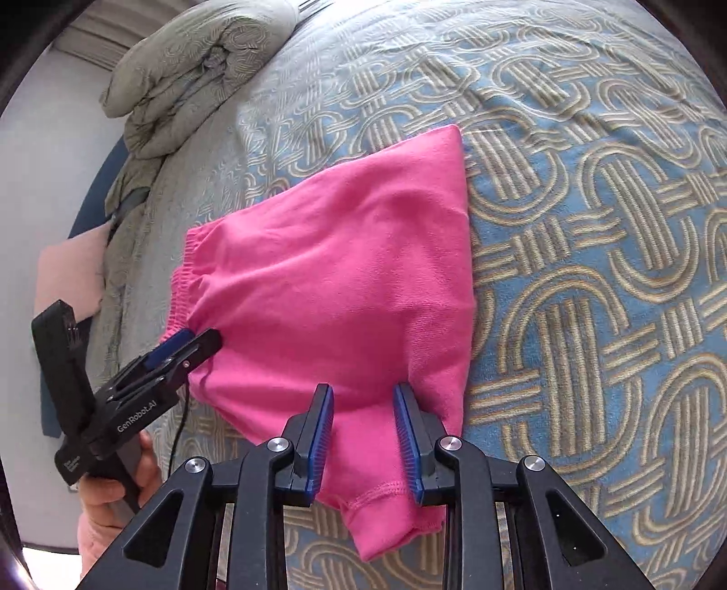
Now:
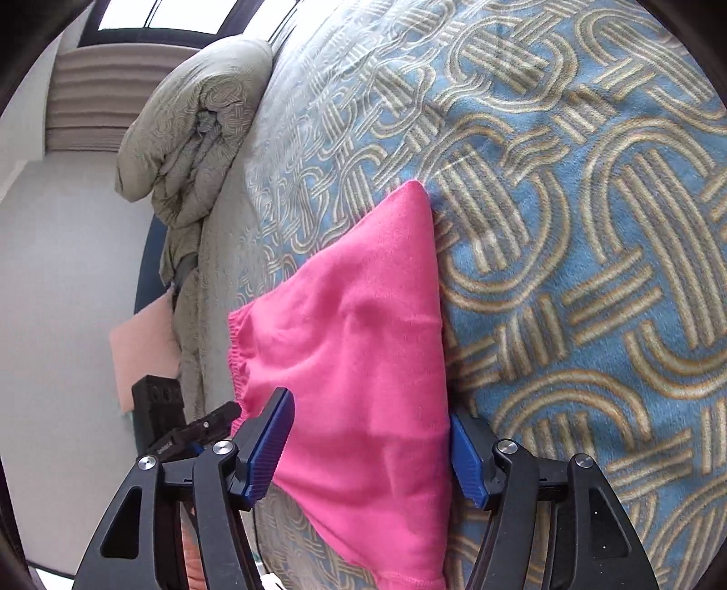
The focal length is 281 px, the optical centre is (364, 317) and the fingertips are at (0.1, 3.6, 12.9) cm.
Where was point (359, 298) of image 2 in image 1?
[397, 191]
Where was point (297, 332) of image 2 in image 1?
[297, 229]
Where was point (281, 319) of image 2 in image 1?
[273, 221]
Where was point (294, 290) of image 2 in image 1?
[296, 196]
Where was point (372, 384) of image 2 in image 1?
[402, 264]
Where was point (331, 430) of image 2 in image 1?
[333, 317]
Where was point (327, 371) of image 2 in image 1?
[337, 259]
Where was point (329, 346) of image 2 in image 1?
[341, 238]
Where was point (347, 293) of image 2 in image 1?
[378, 190]
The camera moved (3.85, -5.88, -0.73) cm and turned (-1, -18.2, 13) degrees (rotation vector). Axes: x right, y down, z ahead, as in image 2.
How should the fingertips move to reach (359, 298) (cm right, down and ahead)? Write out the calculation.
In image 1: (397, 191)
Lens distortion: too large to triangulate
Estimated depth ≈ 11.7 cm
Right of the camera = (x − centre x) × depth ÷ focal length = (359 − 364) × 11.7 ÷ 281 = -0.2 cm
Down from the camera = (y − centre y) × depth ÷ focal length = (298 − 317) × 11.7 ÷ 281 = -0.8 cm
From the fingertips = (right, down, depth) − fingertips = (-0.2, -0.8, 11.7) − (0.1, 3.6, 12.9) = (-0.3, -4.4, -1.2) cm
Between the fingers? no
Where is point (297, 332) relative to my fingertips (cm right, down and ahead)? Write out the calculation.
In image 1: (297, 229)
Lens distortion: small
Corrected for the turn = (297, 229) rotated by (1, 18.2, -13) degrees = (369, 234)
Disparity in y = 234 − 332 = -98 px
Pixels from centre = 234 − 317 = -83 px
Depth = (focal length × move down − pixels from centre × move ahead) ÷ disparity = (281 × (-5.88) − (-83) × (-0.73)) ÷ (-98) = (-1652.28 − 60.59) ÷ (-98) = -1712.87 ÷ (-98) = 17.5 cm
Right of the camera = (x − centre x) × depth ÷ focal length = (297 − 364) × 17.5 ÷ 281 = -4.2 cm
Down from the camera = (y − centre y) × depth ÷ focal length = (332 − 317) × 17.5 ÷ 281 = 0.9 cm
From the fingertips = (right, down, depth) − fingertips = (-4.2, 0.9, 17.5) − (0.1, 3.6, 12.9) = (-4.3, -2.7, 4.6) cm
Between the fingers? no
